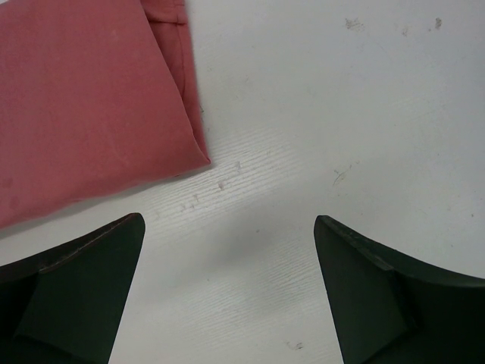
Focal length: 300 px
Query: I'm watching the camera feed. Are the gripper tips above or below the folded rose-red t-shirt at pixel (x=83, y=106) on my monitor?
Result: Below.
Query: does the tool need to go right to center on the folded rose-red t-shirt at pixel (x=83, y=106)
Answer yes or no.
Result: No.
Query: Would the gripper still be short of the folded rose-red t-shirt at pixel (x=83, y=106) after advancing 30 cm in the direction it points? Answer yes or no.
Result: No.
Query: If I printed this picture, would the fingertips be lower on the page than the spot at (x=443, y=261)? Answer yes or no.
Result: No.
